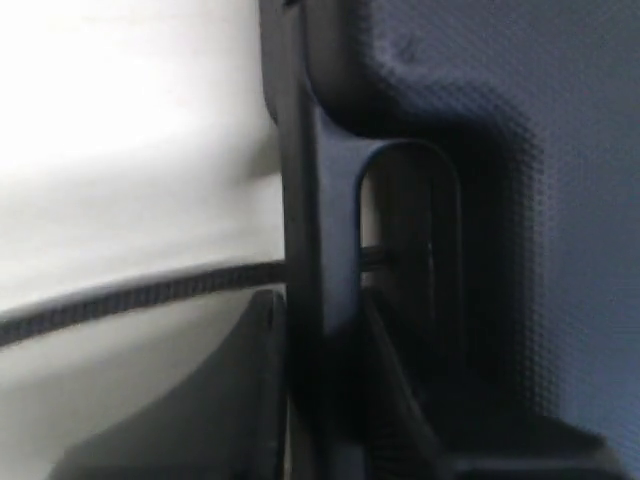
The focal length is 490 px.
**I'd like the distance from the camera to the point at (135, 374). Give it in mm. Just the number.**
145

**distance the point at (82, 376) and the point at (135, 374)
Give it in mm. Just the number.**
14

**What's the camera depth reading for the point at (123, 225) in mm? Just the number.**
143

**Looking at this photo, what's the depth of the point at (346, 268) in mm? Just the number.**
103

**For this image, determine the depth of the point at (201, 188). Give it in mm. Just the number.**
151

